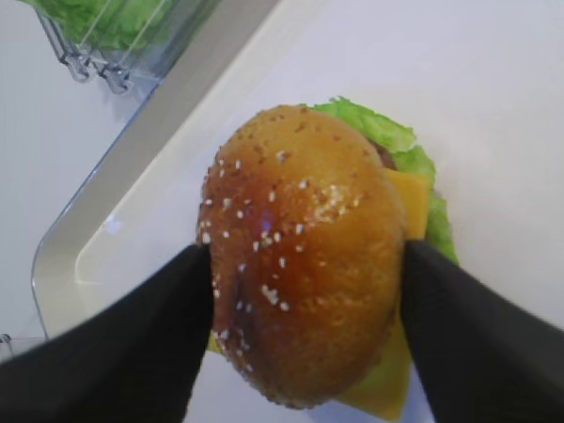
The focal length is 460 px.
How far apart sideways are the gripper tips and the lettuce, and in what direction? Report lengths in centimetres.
right by 3.7
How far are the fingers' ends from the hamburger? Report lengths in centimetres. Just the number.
1.8
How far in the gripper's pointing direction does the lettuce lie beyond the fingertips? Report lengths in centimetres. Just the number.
6.4
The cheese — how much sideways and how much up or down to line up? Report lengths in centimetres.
right by 2.8, down by 4.0
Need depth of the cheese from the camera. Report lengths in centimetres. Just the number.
14.7
